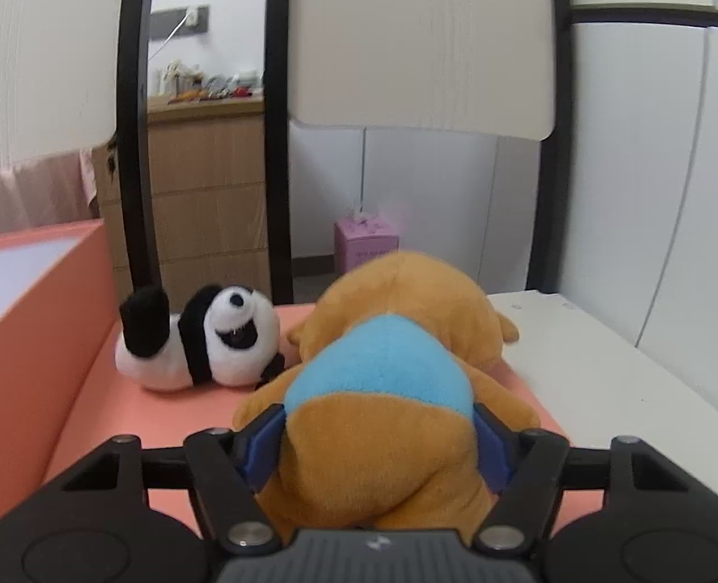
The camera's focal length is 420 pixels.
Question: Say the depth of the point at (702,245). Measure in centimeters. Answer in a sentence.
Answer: The depth of the point at (702,245) is 28.3 cm.

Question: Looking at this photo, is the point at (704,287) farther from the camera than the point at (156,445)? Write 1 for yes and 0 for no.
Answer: 1

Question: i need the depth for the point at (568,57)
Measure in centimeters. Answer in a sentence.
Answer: The distance between the lens and the point at (568,57) is 38.6 cm.

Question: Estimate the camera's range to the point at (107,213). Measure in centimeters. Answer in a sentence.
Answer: The estimated depth of the point at (107,213) from the camera is 72.2 cm.

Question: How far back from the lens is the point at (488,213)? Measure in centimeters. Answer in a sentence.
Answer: In this image, the depth of the point at (488,213) is roughly 65.2 cm.

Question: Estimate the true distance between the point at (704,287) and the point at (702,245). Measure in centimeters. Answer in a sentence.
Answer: The distance from the point at (704,287) to the point at (702,245) is 3.8 cm.

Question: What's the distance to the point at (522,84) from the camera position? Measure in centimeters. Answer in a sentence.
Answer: From the lens, the point at (522,84) is about 38.9 cm away.

